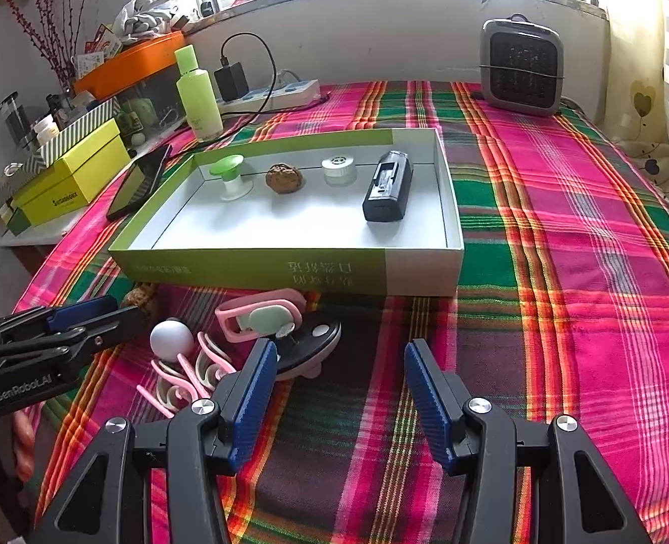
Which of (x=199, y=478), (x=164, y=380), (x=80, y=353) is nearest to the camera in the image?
(x=199, y=478)

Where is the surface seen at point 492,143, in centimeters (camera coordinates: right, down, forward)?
(16.0, -12.9, 26.3)

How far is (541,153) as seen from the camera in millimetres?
246

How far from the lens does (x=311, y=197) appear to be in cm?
24.1

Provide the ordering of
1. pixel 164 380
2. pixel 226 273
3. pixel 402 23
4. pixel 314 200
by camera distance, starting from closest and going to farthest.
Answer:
1. pixel 164 380
2. pixel 226 273
3. pixel 314 200
4. pixel 402 23

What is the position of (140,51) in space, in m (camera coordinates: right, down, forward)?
(-0.379, -0.425, 0.394)

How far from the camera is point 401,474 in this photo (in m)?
0.105

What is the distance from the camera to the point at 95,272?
0.242 m

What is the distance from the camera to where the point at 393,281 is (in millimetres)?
154

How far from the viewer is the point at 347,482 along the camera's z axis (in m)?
0.106

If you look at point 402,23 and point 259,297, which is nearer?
point 259,297

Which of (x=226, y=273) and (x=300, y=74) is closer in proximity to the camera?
(x=226, y=273)

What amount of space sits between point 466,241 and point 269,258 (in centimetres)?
12.1

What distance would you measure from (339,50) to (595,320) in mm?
628

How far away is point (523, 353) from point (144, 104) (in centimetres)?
72.2

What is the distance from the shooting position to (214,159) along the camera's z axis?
0.921 ft

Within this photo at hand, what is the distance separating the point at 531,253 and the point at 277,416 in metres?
0.174

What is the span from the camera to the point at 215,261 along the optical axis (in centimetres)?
16.8

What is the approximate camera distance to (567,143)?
25.8 cm

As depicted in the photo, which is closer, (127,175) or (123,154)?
(127,175)

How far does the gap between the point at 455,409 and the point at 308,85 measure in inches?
19.71

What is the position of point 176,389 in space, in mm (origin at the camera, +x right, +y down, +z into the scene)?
(-80, 59, 133)

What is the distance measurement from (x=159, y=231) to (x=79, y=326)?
5.45 inches
